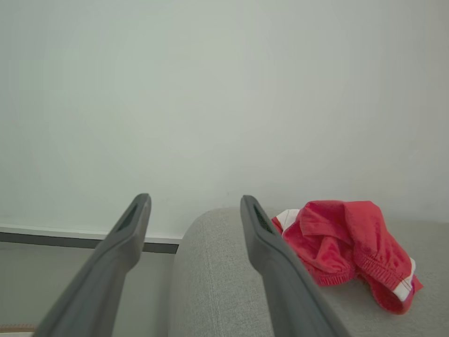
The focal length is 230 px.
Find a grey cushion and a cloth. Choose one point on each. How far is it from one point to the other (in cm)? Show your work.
Grey cushion: pixel (218, 304), depth: about 28.5 cm
Cloth: pixel (345, 246), depth: about 26.4 cm
Gap across the image: about 16.8 cm
Depth gap = 28.5 - 26.4 = 2.1 cm
Distance = sqrt(gap across the image^2 + depth gap^2) = sqrt(16.8^2 + 2.1^2) = 16.9 cm
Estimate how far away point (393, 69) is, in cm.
58.4
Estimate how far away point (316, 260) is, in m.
0.25
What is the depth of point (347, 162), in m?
0.70
